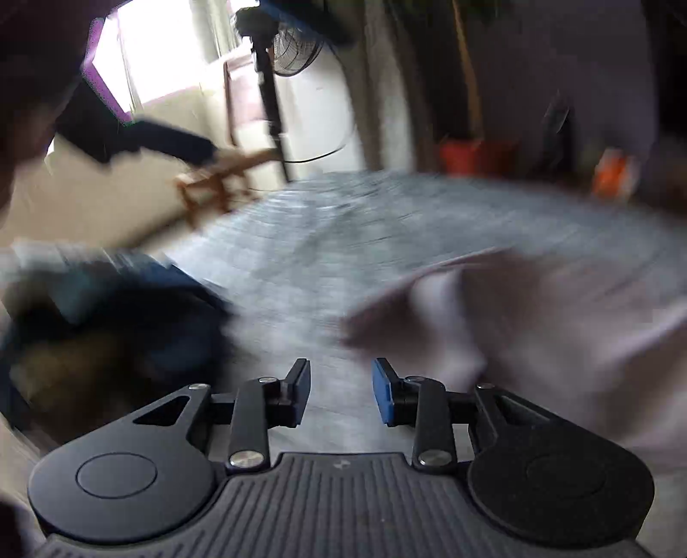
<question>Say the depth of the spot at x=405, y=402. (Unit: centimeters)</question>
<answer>Approximately 9.4 cm.</answer>
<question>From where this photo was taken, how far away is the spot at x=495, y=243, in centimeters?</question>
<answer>Approximately 30.5 cm.</answer>
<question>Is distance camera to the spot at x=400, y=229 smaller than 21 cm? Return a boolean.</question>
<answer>False</answer>
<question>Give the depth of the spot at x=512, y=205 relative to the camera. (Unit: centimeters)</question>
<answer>Approximately 36.3 cm.</answer>
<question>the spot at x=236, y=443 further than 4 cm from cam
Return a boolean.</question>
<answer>True</answer>
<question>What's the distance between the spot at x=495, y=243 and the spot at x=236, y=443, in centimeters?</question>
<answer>Approximately 31.9 cm.</answer>
